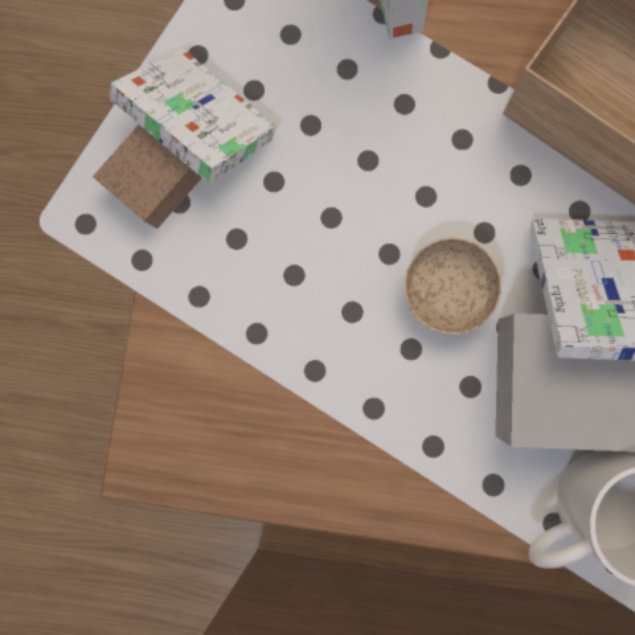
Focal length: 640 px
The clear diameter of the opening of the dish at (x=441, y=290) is 6.8 cm.
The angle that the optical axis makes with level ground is 83°.
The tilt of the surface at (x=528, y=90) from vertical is 0°.
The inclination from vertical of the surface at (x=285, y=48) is 90°.
